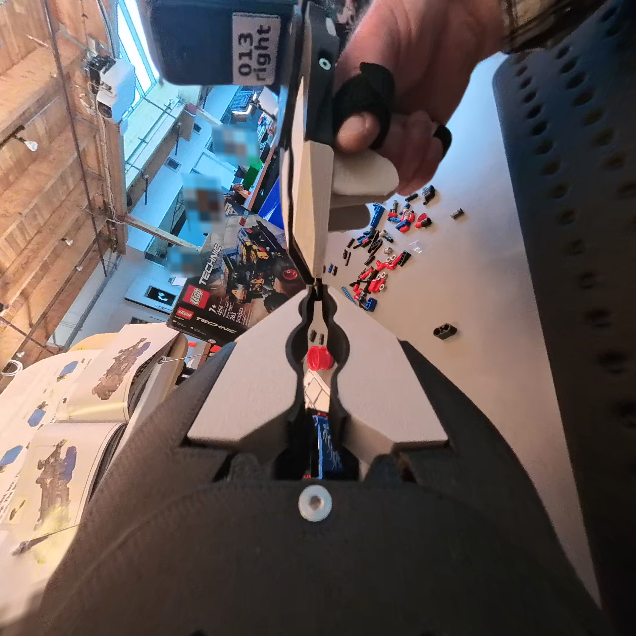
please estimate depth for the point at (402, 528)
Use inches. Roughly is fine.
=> Looks like 2 inches.
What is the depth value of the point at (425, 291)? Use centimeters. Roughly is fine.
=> Close to 25 centimeters.
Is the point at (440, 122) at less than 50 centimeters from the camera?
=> Yep.
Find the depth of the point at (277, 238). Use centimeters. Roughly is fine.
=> Around 53 centimeters.
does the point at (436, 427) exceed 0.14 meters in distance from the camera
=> Nope.
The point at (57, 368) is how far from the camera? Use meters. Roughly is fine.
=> Approximately 0.45 meters.
